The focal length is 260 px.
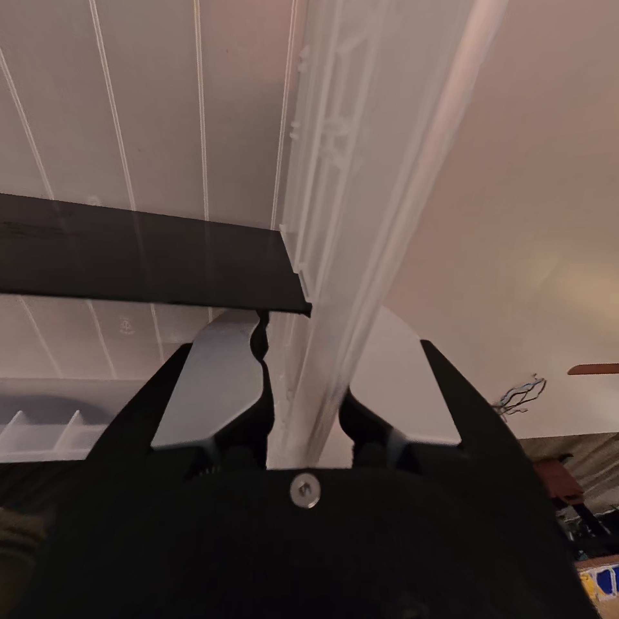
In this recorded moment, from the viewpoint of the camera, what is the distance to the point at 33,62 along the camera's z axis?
0.346 feet

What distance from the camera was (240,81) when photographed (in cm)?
11.8

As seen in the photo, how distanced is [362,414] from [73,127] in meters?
0.172

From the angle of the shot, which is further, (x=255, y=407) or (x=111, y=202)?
(x=111, y=202)

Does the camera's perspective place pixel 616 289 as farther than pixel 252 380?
Yes

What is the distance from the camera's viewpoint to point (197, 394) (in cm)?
7.4

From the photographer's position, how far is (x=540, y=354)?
0.290 metres

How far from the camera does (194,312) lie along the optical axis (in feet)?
0.612

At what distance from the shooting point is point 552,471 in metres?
2.166

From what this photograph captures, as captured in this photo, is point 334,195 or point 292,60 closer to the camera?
point 334,195

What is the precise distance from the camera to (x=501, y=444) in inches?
2.43

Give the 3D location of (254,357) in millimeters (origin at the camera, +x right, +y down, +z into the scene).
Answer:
(-18, 16, 87)

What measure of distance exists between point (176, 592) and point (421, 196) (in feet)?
0.456

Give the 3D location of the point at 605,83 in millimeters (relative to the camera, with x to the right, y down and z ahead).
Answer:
(158, -120, 138)

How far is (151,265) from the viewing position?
9.9 cm

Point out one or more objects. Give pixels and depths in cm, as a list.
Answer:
- black strip (151, 254): 10.6 cm

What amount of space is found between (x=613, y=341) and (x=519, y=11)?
1.153 feet

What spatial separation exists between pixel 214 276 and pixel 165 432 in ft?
0.186
